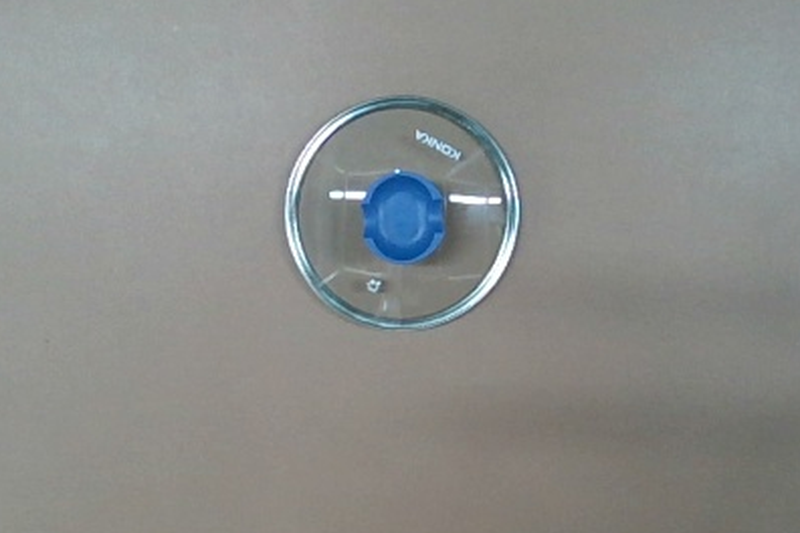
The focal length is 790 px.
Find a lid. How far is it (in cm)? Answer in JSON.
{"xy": [405, 215], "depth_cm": 53.0}
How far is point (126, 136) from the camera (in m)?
0.58
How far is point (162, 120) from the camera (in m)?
0.57
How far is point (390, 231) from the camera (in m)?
0.53
